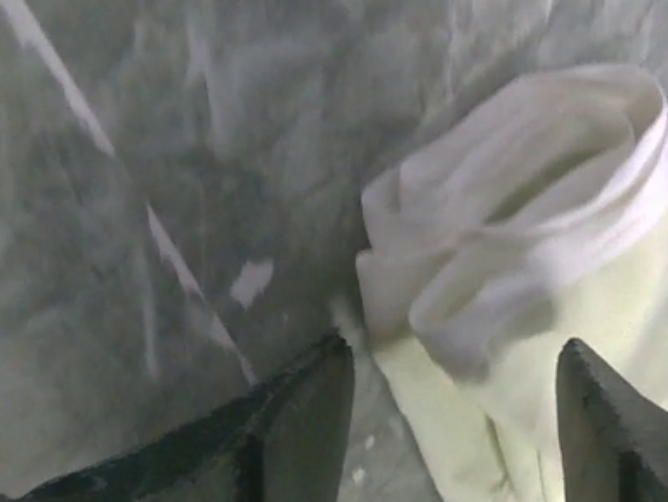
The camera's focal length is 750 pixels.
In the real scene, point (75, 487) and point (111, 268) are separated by five centimetres, point to point.
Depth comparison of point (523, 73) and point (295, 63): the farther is point (523, 73).
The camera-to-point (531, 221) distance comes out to thirteen centimetres.
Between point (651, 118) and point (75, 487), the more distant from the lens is point (651, 118).
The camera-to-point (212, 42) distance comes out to twelve centimetres.
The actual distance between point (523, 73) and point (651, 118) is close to three centimetres.
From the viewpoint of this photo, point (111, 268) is twelve centimetres away.
